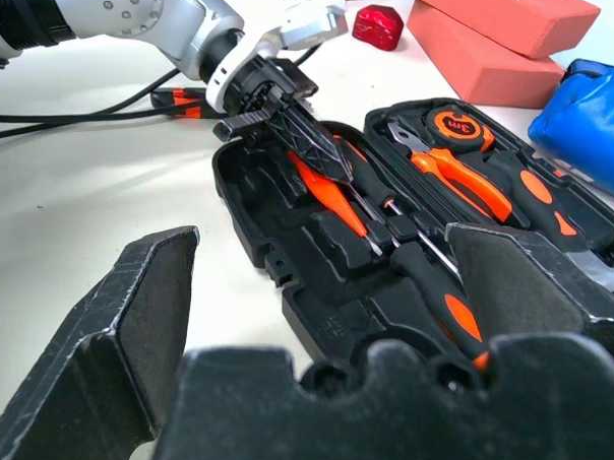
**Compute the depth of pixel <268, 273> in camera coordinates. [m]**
Around 0.26m

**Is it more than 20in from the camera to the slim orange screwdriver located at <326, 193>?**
No

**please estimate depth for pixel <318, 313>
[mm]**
Around 227mm

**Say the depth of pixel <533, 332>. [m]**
Around 0.07m

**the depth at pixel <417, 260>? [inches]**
Around 10in

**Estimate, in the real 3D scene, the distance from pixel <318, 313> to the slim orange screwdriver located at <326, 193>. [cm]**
Around 10cm

